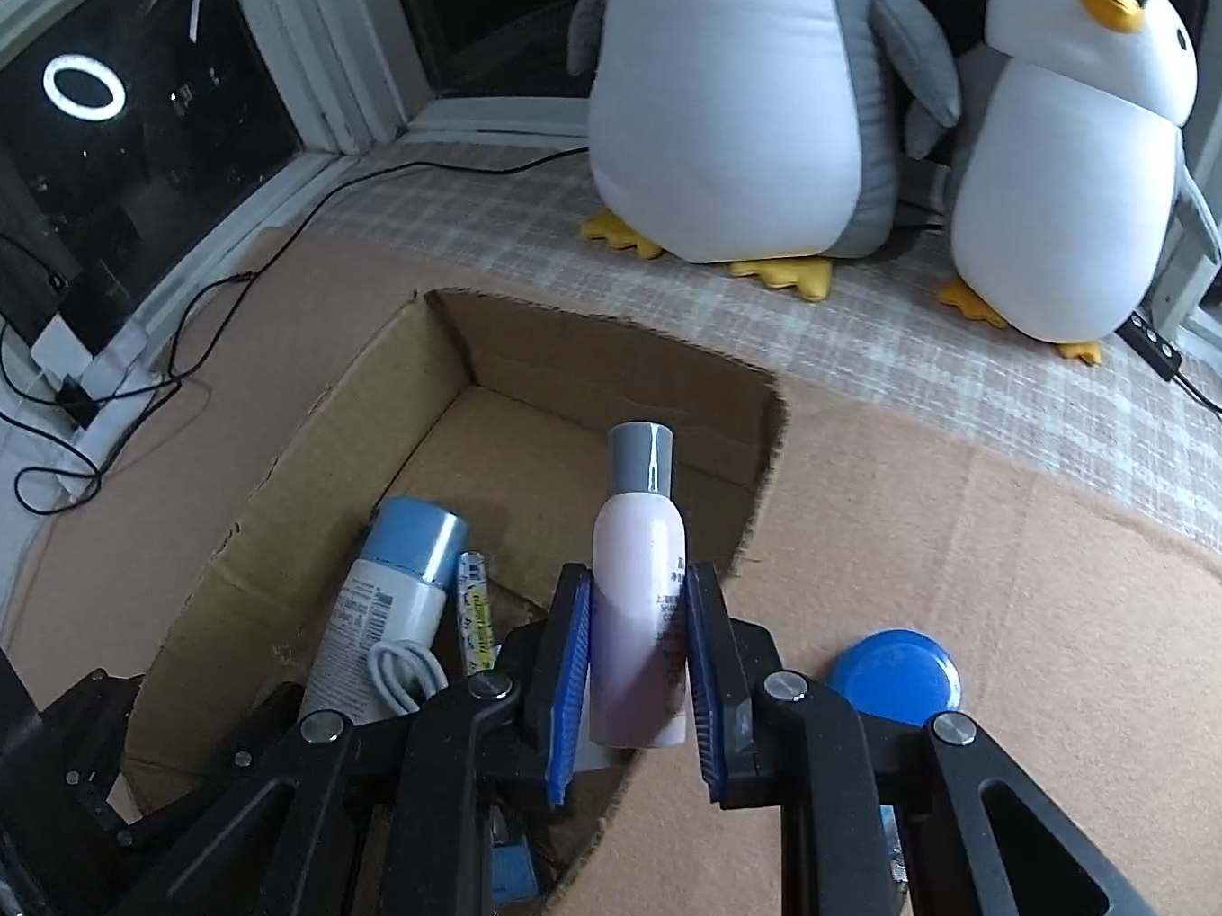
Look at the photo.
Would shifting the small bottle at (636, 634) to the right, in the camera's view, reduce its clearance from the blue lid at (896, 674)? Answer: yes
From the camera's view, which of the two is not the rightmost: the blue lid or the small bottle at (636, 634)? Answer: the small bottle
